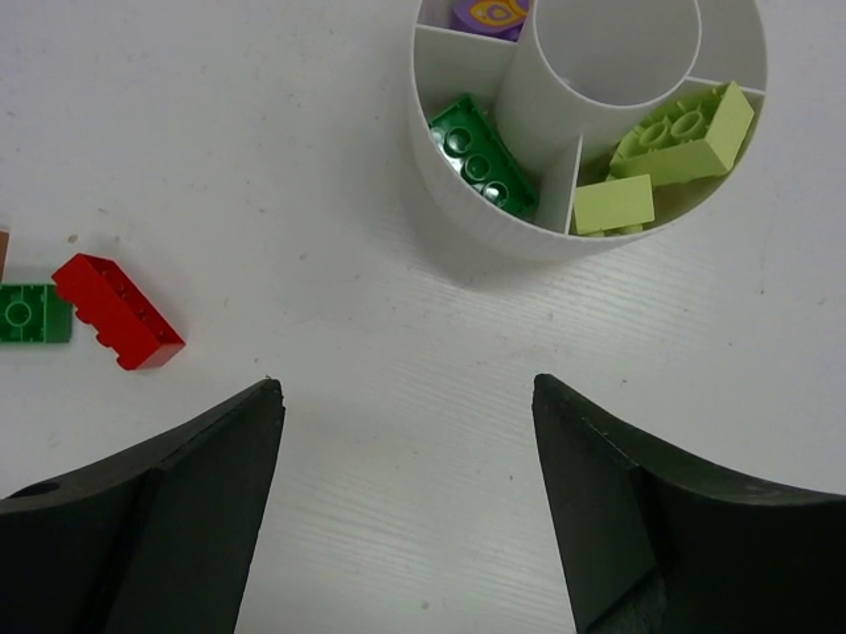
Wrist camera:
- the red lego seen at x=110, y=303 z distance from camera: 260 mm
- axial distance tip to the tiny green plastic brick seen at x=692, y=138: 109 mm
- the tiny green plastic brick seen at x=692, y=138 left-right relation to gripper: right
